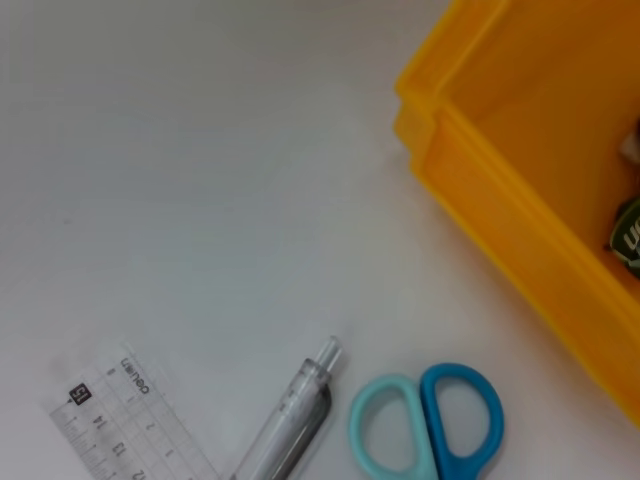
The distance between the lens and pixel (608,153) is 239 mm.
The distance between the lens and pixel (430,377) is 206 mm.
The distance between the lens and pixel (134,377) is 200 mm.
